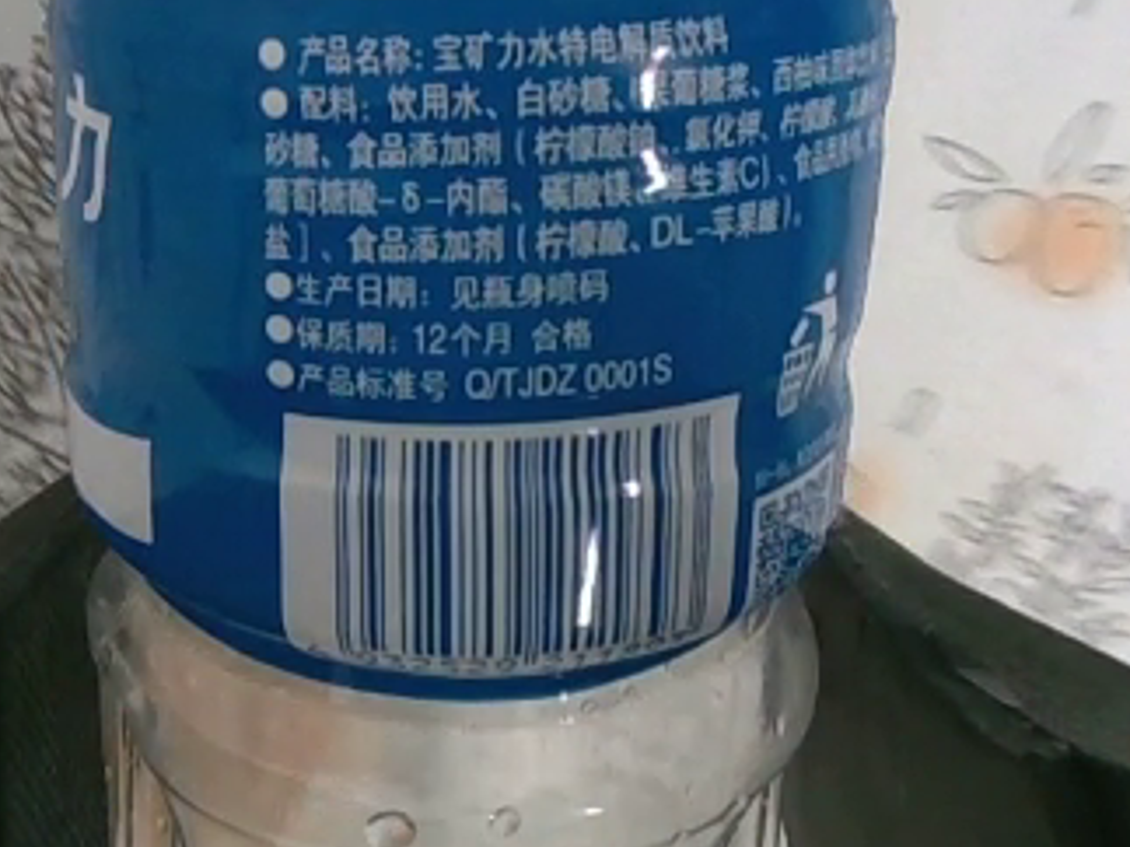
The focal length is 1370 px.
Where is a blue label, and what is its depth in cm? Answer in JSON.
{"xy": [467, 281], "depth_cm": 8.2}
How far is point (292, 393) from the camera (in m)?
0.09
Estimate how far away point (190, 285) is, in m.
0.09
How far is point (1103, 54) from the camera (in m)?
0.17
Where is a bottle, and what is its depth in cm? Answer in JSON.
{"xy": [474, 43], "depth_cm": 7.9}
